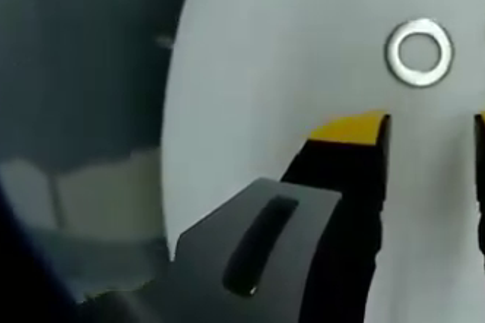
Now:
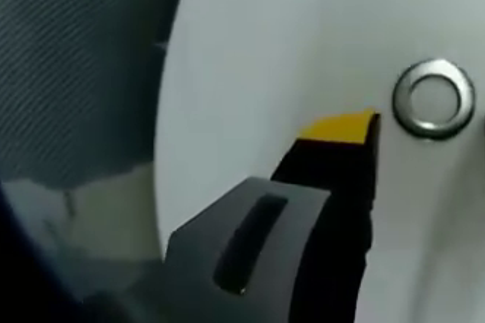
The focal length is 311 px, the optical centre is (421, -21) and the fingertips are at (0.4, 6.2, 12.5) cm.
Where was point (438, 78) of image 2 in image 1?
[423, 35]
